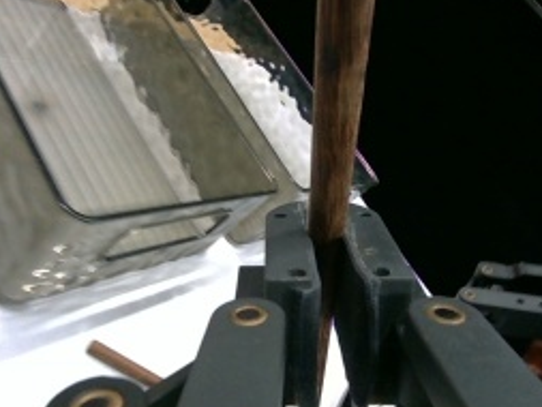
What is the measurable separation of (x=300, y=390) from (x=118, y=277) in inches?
8.42

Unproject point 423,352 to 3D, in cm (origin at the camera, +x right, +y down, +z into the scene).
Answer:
(2.1, 2.1, 6.4)

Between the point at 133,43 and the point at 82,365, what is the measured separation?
246 millimetres

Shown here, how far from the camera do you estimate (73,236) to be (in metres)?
0.189

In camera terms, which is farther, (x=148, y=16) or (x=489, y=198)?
(x=489, y=198)

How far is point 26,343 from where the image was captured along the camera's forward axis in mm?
214

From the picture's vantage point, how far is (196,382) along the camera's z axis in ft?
0.185

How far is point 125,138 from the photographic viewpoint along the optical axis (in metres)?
0.347

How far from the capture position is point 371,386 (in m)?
0.078

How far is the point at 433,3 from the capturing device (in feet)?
3.572

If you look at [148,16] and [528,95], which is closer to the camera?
[148,16]

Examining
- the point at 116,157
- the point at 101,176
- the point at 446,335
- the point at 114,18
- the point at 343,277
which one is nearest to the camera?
the point at 446,335

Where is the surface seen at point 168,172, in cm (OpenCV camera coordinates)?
(-7.7, -2.3, 35.2)

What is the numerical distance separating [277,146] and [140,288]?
264 mm

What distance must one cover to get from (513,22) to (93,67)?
3.220 ft

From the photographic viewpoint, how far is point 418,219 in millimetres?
1169

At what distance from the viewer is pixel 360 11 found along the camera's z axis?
0.212 ft

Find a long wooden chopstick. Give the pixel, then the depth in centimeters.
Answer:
[339,112], 7.4 centimeters
